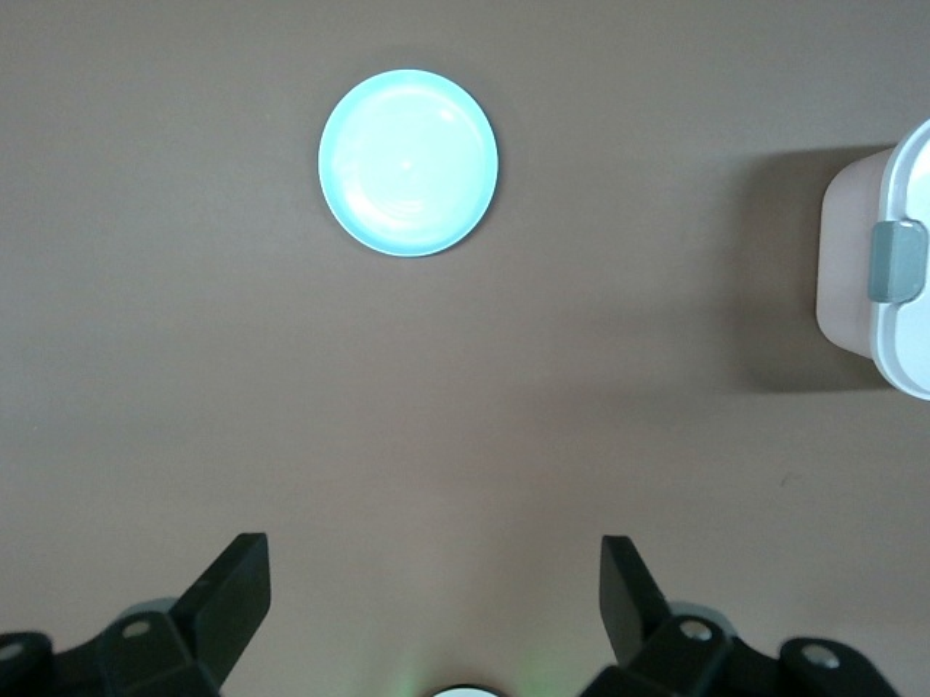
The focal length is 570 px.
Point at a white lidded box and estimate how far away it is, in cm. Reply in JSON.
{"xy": [890, 289], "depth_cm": 45.0}
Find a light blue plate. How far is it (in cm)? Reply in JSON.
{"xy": [409, 163], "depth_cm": 58.9}
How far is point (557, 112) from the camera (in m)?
0.581
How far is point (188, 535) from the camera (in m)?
0.681
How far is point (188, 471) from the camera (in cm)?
66.6
